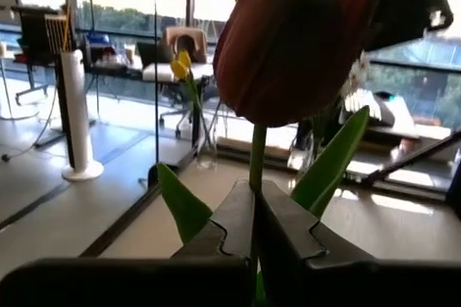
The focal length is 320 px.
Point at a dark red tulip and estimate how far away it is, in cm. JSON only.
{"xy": [290, 42], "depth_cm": 7.8}
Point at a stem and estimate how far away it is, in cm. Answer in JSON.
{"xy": [258, 146], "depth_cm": 10.1}
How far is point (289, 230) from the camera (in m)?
0.070
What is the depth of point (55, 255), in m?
1.640
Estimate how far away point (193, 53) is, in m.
3.230
